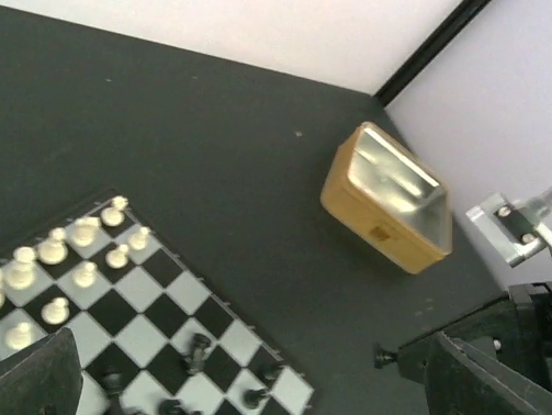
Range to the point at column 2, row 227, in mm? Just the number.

336

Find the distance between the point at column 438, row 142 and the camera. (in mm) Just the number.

887

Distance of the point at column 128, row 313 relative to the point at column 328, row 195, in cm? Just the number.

33.1

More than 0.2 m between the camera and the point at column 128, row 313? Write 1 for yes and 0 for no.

1

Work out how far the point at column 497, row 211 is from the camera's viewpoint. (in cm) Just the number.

24.8

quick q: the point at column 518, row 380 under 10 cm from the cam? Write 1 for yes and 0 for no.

1

